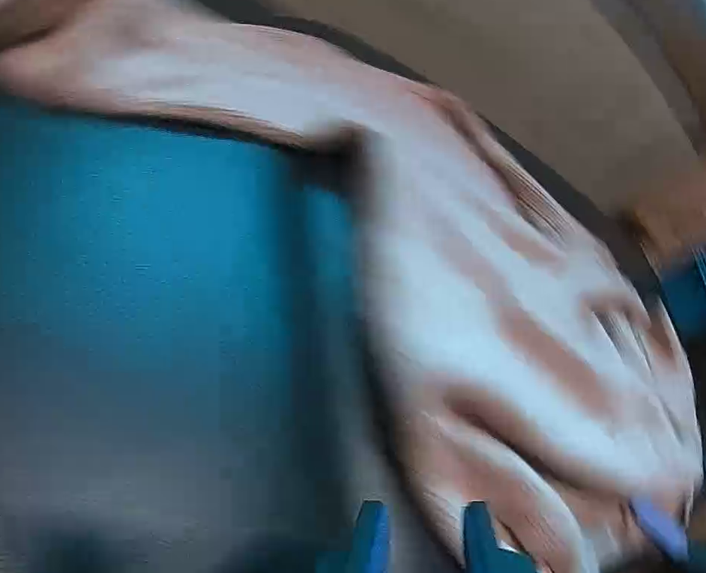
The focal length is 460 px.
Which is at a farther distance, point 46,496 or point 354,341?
point 354,341

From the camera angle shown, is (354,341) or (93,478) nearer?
(93,478)

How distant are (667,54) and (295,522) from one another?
35.04 inches

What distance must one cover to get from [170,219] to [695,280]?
1.09m

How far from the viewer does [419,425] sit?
18.1 cm

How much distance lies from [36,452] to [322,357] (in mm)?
122

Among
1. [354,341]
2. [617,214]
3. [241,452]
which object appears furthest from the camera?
[617,214]

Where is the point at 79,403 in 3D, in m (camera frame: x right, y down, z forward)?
(-0.092, 0.033, 0.131)

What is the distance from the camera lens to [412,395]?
0.611 feet

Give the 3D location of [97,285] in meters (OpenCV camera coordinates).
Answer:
(-0.097, -0.005, 0.156)

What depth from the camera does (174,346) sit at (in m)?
0.16

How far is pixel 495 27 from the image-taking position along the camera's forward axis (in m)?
0.60

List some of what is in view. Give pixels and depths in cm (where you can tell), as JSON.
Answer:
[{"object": "sweater", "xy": [496, 318]}, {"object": "dark tabletop", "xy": [82, 356], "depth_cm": 14.0}]

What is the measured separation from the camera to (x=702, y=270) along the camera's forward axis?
0.85 meters

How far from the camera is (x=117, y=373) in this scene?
14.4 centimetres

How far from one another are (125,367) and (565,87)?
785mm

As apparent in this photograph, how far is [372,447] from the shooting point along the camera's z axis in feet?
0.60

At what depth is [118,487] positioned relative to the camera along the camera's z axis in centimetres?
12.3
